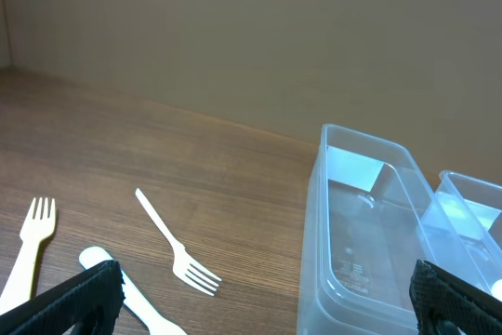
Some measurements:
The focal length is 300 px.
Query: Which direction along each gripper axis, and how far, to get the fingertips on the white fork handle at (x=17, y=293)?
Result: Approximately 19.3 centimetres to the left, 11.6 centimetres down and 9.3 centimetres forward.
